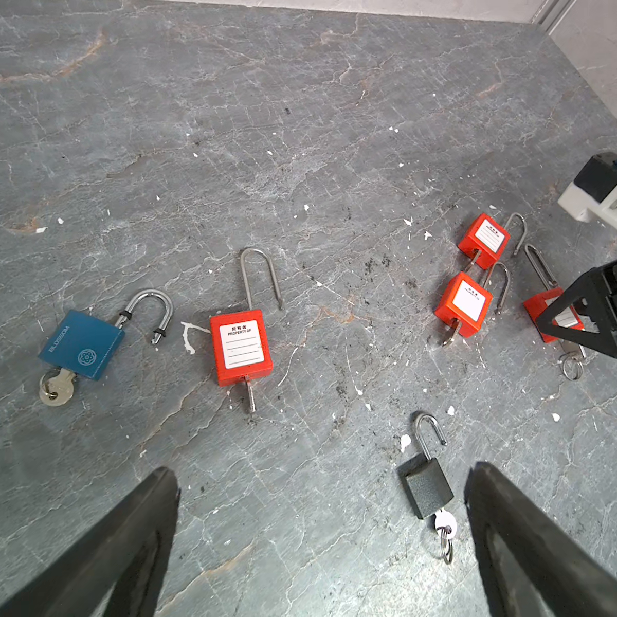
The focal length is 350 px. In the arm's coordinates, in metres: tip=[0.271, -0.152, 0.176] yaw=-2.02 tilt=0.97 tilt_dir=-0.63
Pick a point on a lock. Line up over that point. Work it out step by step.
Lock: pixel (425, 483)
Going straight down, the gripper lands at: (259, 490)
Gap right in the picture ≈ 0.121 m
Gap up in the picture ≈ 0.003 m
Picture right, in the arm's axes = (cos(yaw), sin(yaw)) = (cos(-2.02), sin(-2.02)) = (-0.434, -0.901)
Picture up, in the arm's axes = (-sin(yaw), cos(yaw)) = (0.901, -0.434)
Move = gap right * picture right + gap up * picture up = 0.121 * (-0.434, -0.901) + 0.003 * (0.901, -0.434) = (-0.050, -0.110) m
Goal = tip + move = (0.271, -0.152) + (-0.050, -0.110) = (0.221, -0.262) m
Length of the move = sqrt((-0.050)^2 + (-0.110)^2) = 0.121 m
Lined up already (within 0.02 m)? 0.121 >= 0.02, so no
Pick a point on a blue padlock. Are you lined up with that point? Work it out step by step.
Blue padlock: pixel (83, 343)
Going straight down, the gripper lands at: (259, 490)
Gap right in the picture ≈ -0.124 m
Gap up in the picture ≈ 0.081 m
Picture right, in the arm's axes = (cos(yaw), sin(yaw)) = (cos(-2.02), sin(-2.02)) = (-0.434, -0.901)
Picture up, in the arm's axes = (-sin(yaw), cos(yaw)) = (0.901, -0.434)
Move = gap right * picture right + gap up * picture up = -0.124 * (-0.434, -0.901) + 0.081 * (0.901, -0.434) = (0.127, 0.077) m
Goal = tip + move = (0.271, -0.152) + (0.127, 0.077) = (0.398, -0.075) m
Length of the move = sqrt(0.127^2 + 0.077^2) = 0.149 m
Lined up (within 0.02 m)? 0.149 >= 0.02, so no
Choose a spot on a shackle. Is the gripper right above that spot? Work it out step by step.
Shackle: pixel (158, 294)
Going straight down, the gripper lands at: (259, 490)
Gap right in the picture ≈ -0.086 m
Gap up in the picture ≈ 0.123 m
Picture right, in the arm's axes = (cos(yaw), sin(yaw)) = (cos(-2.02), sin(-2.02)) = (-0.434, -0.901)
Picture up, in the arm's axes = (-sin(yaw), cos(yaw)) = (0.901, -0.434)
Move = gap right * picture right + gap up * picture up = -0.086 * (-0.434, -0.901) + 0.123 * (0.901, -0.434) = (0.148, 0.024) m
Goal = tip + move = (0.271, -0.152) + (0.148, 0.024) = (0.419, -0.128) m
Length of the move = sqrt(0.148^2 + 0.024^2) = 0.150 m
Lined up (within 0.02 m)? 0.150 >= 0.02, so no
